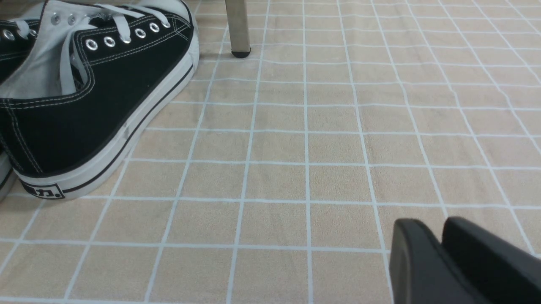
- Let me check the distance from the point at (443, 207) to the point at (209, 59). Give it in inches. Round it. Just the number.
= 11
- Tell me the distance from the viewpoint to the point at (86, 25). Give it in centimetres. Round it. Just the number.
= 31
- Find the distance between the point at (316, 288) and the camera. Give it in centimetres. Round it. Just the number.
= 23
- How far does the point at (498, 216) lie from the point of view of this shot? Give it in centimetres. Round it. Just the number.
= 27
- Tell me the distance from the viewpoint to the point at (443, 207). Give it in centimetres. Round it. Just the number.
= 28
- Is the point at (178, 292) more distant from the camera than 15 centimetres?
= Yes.
